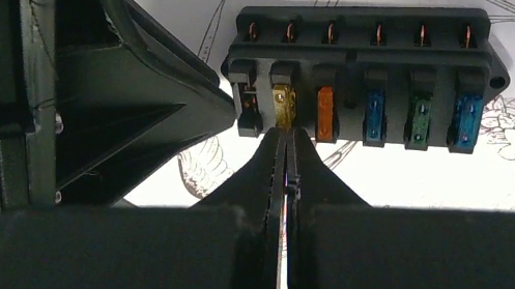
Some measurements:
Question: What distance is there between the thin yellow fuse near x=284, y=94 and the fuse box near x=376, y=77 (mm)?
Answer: 33 mm.

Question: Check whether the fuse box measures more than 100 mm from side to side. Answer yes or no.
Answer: No.

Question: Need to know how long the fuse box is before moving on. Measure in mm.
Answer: 102 mm.

